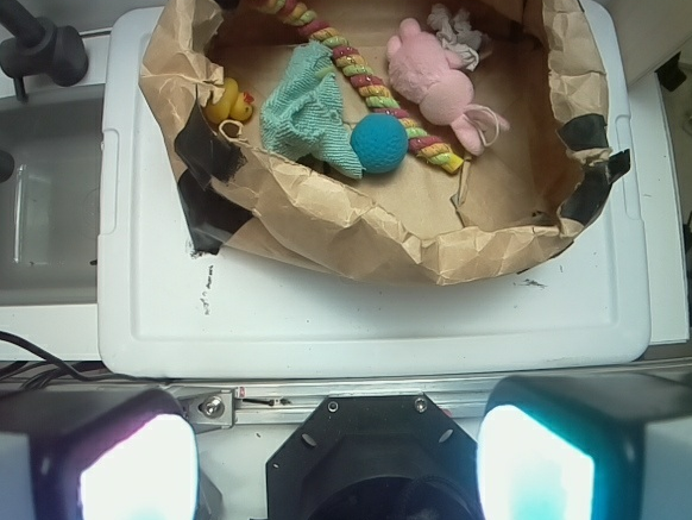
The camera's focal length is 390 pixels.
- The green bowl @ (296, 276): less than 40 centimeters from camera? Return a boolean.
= can't see any green bowl
